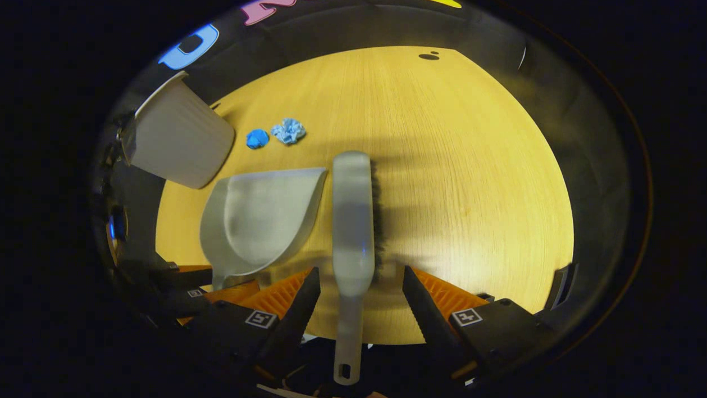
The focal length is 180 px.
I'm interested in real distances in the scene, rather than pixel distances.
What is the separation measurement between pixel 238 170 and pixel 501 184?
422 millimetres

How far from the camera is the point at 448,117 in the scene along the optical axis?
0.22 meters

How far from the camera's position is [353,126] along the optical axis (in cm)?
24.5

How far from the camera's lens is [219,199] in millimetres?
244

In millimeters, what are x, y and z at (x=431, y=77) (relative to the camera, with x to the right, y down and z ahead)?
(153, -275, 254)

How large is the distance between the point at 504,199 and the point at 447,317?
0.585 ft

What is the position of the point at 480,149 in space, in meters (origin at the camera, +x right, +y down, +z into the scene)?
(0.170, -0.076, 0.188)

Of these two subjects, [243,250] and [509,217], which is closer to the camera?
[509,217]

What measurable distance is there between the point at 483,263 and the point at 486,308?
0.378 ft

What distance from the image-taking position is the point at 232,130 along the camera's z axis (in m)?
0.32

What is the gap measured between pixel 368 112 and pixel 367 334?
1.131ft

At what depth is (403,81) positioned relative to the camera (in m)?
0.26

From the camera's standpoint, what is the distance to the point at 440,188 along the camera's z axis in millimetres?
189

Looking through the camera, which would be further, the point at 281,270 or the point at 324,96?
the point at 324,96

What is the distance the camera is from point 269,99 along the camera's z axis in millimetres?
351

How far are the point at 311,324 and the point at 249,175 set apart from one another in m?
0.27

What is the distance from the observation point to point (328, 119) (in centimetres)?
26.3

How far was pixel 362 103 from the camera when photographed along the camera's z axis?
260 millimetres

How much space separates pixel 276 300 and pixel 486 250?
0.21 m

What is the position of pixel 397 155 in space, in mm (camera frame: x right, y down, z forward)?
(55, -61, 214)

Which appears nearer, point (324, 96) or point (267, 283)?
point (267, 283)
